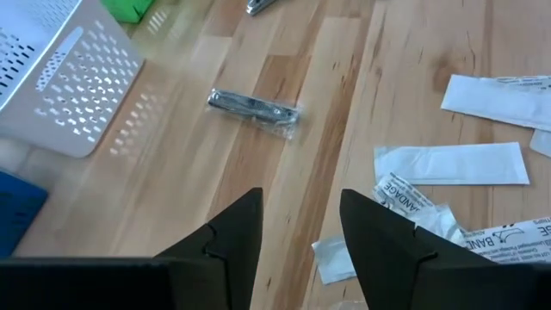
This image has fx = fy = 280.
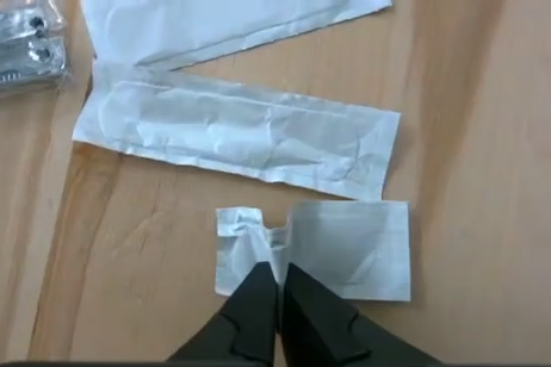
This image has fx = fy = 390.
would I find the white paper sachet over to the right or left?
left
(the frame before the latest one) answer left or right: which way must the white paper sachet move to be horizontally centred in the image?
left
